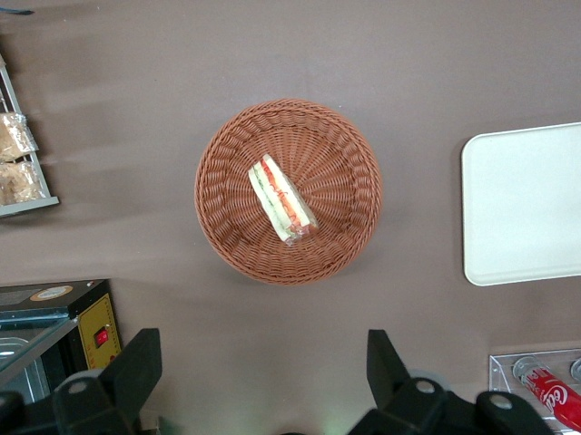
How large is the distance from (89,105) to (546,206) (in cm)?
78.8

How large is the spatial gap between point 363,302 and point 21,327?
21.59 inches

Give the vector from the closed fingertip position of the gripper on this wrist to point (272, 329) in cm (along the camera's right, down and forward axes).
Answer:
(-2.6, 14.9, 49.5)

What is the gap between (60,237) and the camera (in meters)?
0.63

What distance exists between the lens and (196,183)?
549mm

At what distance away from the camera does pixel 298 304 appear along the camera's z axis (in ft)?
2.12

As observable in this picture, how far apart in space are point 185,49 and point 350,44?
0.862 feet

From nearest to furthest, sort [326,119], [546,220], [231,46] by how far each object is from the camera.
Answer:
[326,119], [231,46], [546,220]

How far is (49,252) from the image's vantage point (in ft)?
2.08

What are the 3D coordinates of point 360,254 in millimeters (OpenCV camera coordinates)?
(120, 57, 625)

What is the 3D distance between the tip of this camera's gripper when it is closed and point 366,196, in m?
0.43

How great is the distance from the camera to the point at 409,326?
0.65 m

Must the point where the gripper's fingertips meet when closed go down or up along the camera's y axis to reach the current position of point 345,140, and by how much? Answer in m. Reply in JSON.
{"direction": "up", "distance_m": 0.179}

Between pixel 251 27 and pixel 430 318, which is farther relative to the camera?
pixel 430 318

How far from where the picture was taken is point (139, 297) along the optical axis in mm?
650

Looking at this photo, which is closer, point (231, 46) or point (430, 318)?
point (231, 46)

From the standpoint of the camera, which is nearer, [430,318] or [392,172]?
[392,172]

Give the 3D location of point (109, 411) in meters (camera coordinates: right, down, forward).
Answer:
(-0.046, 0.048, 0.088)

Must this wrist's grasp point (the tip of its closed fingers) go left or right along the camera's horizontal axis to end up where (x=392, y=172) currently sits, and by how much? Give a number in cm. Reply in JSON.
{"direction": "right", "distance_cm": 18.0}

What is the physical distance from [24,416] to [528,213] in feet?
2.30

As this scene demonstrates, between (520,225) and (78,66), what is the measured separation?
0.79 m

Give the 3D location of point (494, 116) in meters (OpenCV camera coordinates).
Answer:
(0.329, -0.173, 0.571)

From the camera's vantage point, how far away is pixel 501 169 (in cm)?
58.7

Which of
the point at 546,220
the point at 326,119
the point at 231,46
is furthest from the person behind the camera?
the point at 546,220

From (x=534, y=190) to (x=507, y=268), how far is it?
142 mm

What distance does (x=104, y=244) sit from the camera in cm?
63.0

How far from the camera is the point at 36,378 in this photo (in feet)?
1.66
